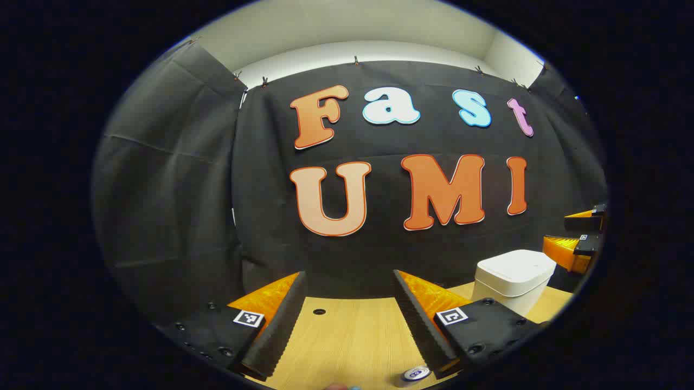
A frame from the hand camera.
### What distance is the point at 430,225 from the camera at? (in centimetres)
~59.6 centimetres

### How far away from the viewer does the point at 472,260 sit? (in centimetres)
~52.7 centimetres

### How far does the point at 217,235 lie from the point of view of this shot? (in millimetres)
~570 millimetres

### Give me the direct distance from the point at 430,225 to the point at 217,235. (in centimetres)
~86.6 centimetres

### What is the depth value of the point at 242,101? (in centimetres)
~73.9 centimetres

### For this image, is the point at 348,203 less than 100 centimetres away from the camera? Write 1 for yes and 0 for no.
1

